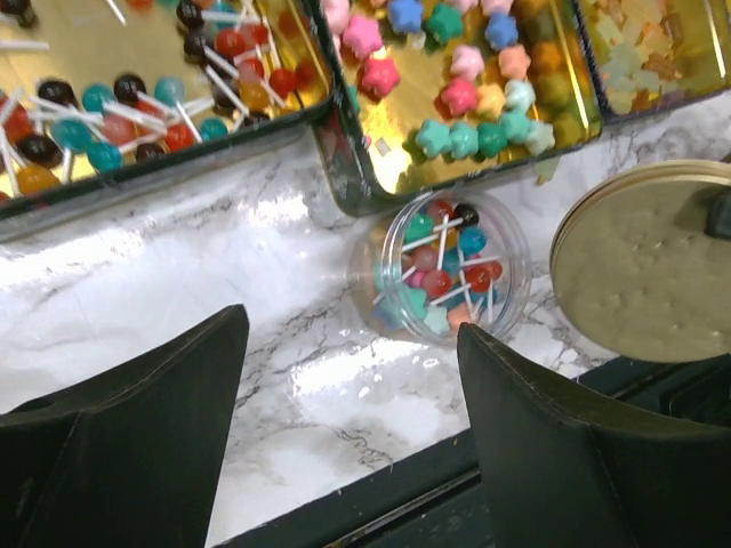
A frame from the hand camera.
* **end effector tip to the gold lid at (637, 273) distance (m):** 0.114
* **the gold tin at (392, 120) lateral position vs fingertips (m):** right by 0.021
